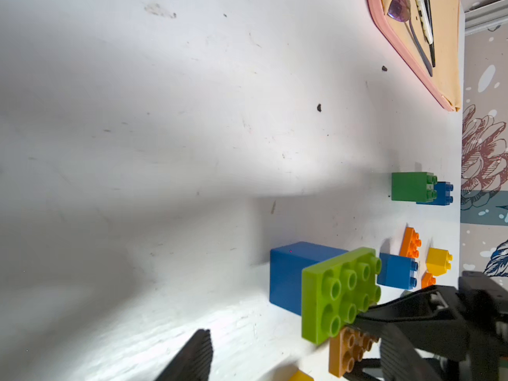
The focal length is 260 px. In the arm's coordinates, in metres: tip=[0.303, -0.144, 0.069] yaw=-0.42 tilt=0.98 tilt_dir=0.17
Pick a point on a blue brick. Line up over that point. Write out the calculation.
Blue brick: pixel (287, 273)
Going straight down, the gripper lands at: (207, 299)
Error right in the image ≈ 0.044 m
Error up in the image ≈ 0.004 m
Image right, in the arm's axes = (cos(yaw), sin(yaw)) = (cos(-0.42), sin(-0.42)) = (0.913, -0.408)
Image up, in the arm's axes = (-sin(yaw), cos(yaw)) = (0.408, 0.913)
Move = error right · image right + error up · image up = 0.044 · (0.913, -0.408) + 0.004 · (0.408, 0.913) = (0.042, -0.014) m
Goal = tip + move = (0.303, -0.144) + (0.042, -0.014) = (0.345, -0.158) m
Length of the move = √(0.042² + (-0.014)²) = 0.044 m
Lined up already (within 0.02 m)? 0.044 ≥ 0.02, so no
